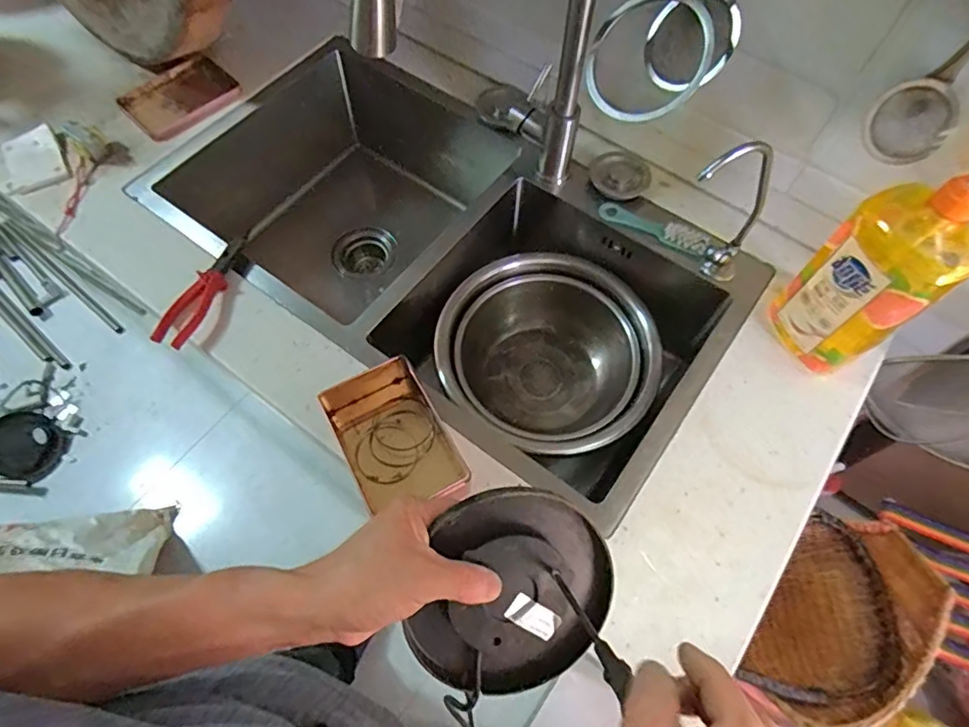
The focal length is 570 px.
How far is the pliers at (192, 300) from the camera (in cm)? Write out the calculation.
Edges: (246, 239), (156, 343)
Physical size across the line of sight ≈ 16.9 cm
Size in pixels = √((246 − 156)² + (343 − 239)²) = 138 px
Distance = focal length × physical size ÷ size in pixels = 570 × 16.9 ÷ 138 = 69.8 cm
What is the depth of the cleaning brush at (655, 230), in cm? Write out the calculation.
Edges: (601, 204), (713, 251)
Physical size across the line of sight ≈ 16.4 cm
Size in pixels = √((713 − 601)² + (251 − 204)²) = 121 px
Distance = focal length × physical size ÷ size in pixels = 570 × 16.4 ÷ 121 = 77.3 cm
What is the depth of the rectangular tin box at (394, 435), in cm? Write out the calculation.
Edges: (369, 369), (429, 499)
Physical size across the line of sight ≈ 15.4 cm
Size in pixels = √((429 − 369)² + (499 − 369)²) = 143 px
Distance = focal length × physical size ÷ size in pixels = 570 × 15.4 ÷ 143 = 61.4 cm
